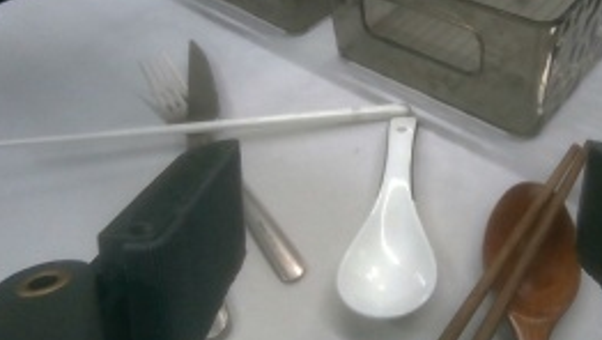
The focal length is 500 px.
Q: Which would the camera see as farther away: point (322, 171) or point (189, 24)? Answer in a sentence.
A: When point (322, 171) and point (189, 24) are compared by camera distance, the farther is point (189, 24).
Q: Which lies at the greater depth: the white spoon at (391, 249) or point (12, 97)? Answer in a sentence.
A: From the camera's viewpoint, the farther of the white spoon at (391, 249) and point (12, 97) is point (12, 97).
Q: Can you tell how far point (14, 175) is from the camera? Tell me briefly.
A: The photo places point (14, 175) at a depth of 32.8 cm.
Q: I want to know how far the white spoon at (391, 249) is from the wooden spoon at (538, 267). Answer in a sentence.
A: Measured point to point, the white spoon at (391, 249) and the wooden spoon at (538, 267) are 6.3 cm apart.
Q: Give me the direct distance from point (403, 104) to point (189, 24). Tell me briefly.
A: Going straight from point (403, 104) to point (189, 24) covers 20.6 cm.
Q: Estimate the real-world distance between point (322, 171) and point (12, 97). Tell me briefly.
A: Going straight from point (322, 171) to point (12, 97) covers 24.9 cm.
